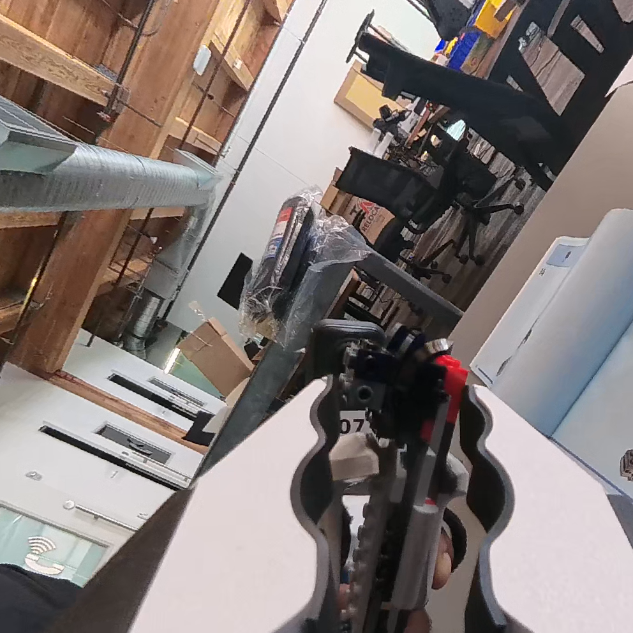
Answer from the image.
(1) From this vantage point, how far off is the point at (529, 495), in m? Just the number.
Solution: 0.083
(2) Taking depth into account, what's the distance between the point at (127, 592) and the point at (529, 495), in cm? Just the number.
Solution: 6.6
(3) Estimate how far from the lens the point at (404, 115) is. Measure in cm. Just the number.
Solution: 402.1
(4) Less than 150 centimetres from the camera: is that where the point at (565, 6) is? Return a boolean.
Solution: True
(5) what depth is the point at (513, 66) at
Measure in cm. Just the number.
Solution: 156.8
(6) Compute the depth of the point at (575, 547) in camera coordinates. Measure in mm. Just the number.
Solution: 70
